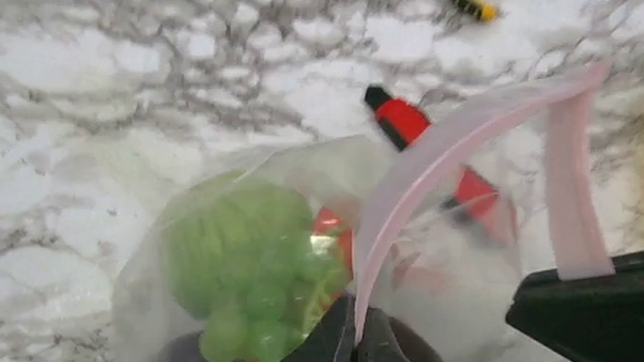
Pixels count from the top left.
The lateral move that lines the hand up with the red-handled knife located at column 403, row 124 is 2.4 centimeters right.
The approach-axis offset between the TCP and the red-handled knife located at column 403, row 124 is 26.7 centimeters.
